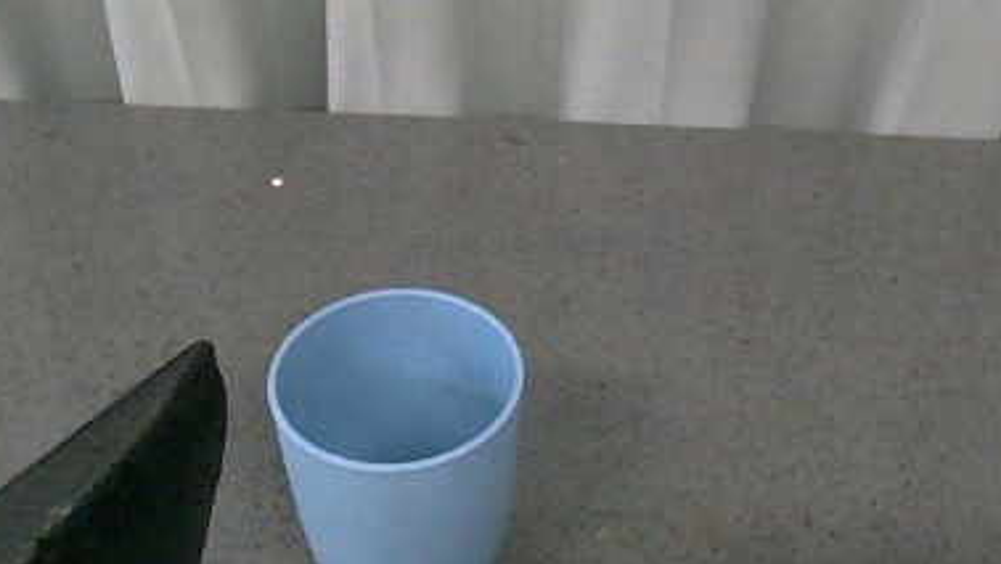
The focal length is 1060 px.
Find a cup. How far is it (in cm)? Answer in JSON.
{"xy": [395, 385], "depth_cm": 38.6}
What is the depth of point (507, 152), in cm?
65.0
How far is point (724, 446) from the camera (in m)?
0.446
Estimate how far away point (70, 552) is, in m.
0.073
